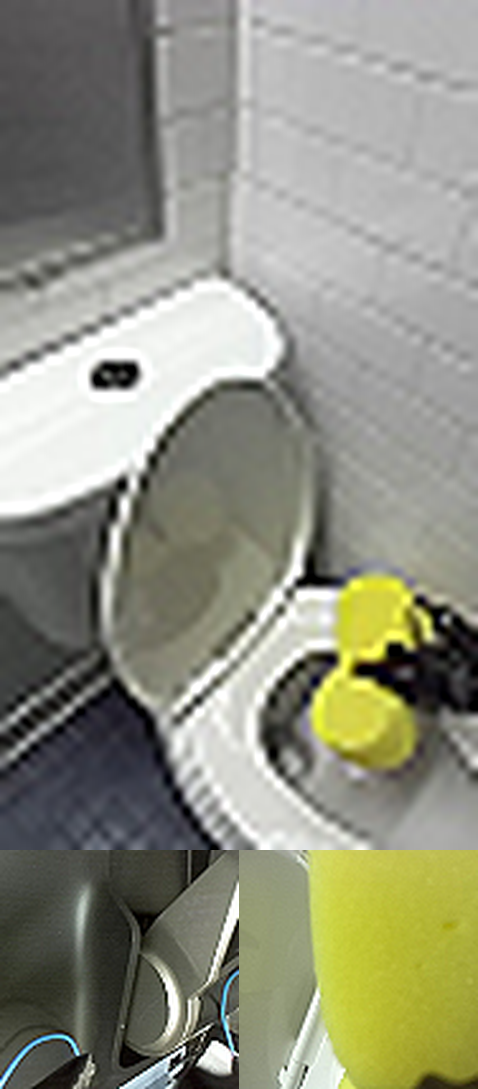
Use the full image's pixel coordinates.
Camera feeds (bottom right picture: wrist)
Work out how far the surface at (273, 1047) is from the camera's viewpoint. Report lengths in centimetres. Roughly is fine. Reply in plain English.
The camera is separated from the surface at (273, 1047) by 28 cm.
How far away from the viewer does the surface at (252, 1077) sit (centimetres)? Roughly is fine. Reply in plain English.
From the lens, the surface at (252, 1077) is about 28 cm away.
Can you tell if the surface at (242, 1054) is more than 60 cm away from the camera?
No.
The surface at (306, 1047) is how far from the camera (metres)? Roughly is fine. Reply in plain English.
The surface at (306, 1047) sits 0.27 m from the camera.
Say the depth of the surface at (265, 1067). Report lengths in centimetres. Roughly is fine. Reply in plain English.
The z-distance from the camera to the surface at (265, 1067) is 28 cm.
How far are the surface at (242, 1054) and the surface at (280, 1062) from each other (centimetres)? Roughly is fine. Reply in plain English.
Between the surface at (242, 1054) and the surface at (280, 1062), the distance is 5 cm.
